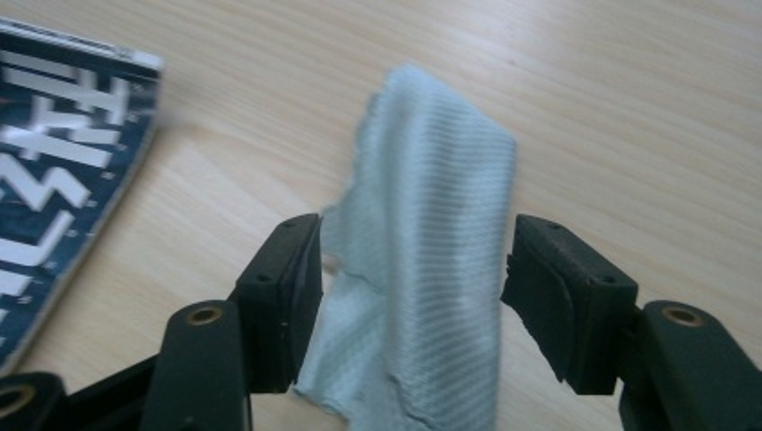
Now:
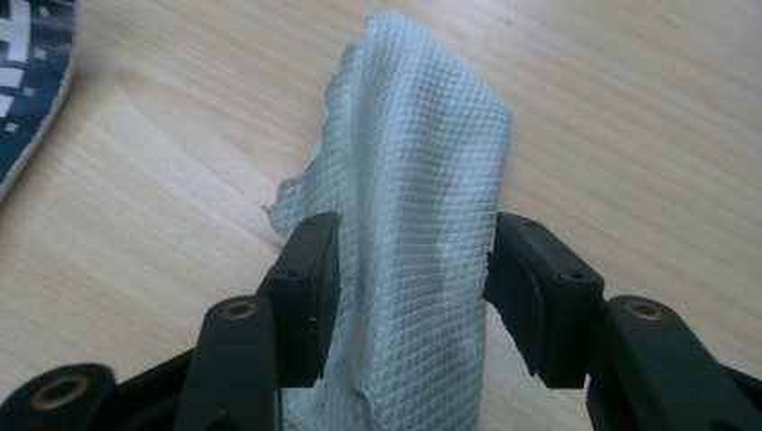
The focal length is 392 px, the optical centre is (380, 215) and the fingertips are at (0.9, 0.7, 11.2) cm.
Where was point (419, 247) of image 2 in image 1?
[438, 259]
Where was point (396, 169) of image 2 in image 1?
[415, 194]
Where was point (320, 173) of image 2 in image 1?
[354, 200]
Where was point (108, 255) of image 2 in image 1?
[184, 275]
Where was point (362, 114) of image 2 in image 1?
[386, 150]
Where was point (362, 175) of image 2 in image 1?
[388, 200]
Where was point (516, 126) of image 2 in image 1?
[521, 152]
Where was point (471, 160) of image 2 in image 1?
[482, 184]
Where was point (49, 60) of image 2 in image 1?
[136, 122]
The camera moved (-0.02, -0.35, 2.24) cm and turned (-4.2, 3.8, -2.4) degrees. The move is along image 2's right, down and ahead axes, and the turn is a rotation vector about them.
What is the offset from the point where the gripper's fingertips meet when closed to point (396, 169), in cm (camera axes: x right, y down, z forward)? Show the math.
Same point in image 1: (415, 194)
Lens distortion: small
Corrected for the turn = (415, 194) rotated by (4.2, -3.8, 2.4) degrees = (391, 166)
Shift in x = 391 - 396 = -5 px, too small to triangulate
Depth by eye ≈ 10.1 cm
Right of the camera = (x - centre x) × depth / focal length = (396 - 380) × 10.1 / 392 = 0.4 cm
Down from the camera = (y - centre y) × depth / focal length = (169 - 215) × 10.1 / 392 = -1.2 cm
Offset = (right, down, depth) - fingertips = (0.4, -1.2, 10.1) - (0.9, 0.7, 11.2) = (-0.5, -1.9, -1.1) cm
Would the fingertips close on that exact spot? no
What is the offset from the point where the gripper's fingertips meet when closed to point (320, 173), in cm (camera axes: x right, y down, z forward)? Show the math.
Same point in image 1: (354, 200)
Lens distortion: small
Corrected for the turn = (354, 200) rotated by (4.2, -3.8, 2.4) degrees = (329, 169)
Shift in x = 329 - 320 = 9 px, too small to triangulate
Depth by eye ≈ 11.0 cm
Right of the camera = (x - centre x) × depth / focal length = (320 - 380) × 11.0 / 392 = -1.7 cm
Down from the camera = (y - centre y) × depth / focal length = (173 - 215) × 11.0 / 392 = -1.2 cm
Offset = (right, down, depth) - fingertips = (-1.7, -1.2, 11.0) - (0.9, 0.7, 11.2) = (-2.6, -1.9, -0.2) cm
Would the fingertips close on that exact spot? no
